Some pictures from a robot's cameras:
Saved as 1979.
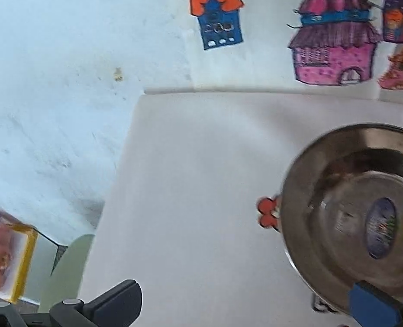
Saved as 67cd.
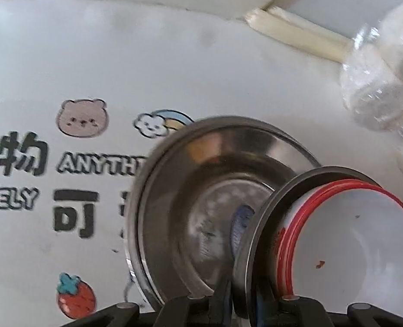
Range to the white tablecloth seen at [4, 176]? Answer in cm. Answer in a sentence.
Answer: The white tablecloth seen at [4, 176] sits about 20.0 cm away.
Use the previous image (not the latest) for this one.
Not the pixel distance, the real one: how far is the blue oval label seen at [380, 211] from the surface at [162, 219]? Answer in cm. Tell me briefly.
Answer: roughly 17.2 cm
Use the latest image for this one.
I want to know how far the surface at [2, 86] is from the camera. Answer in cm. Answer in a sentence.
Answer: I'd estimate 21.9 cm.
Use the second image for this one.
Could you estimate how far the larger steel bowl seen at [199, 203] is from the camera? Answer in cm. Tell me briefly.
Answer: Maybe 22.4 cm.
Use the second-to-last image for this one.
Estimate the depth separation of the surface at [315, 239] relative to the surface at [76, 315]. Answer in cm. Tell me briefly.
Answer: Something like 12.3 cm.
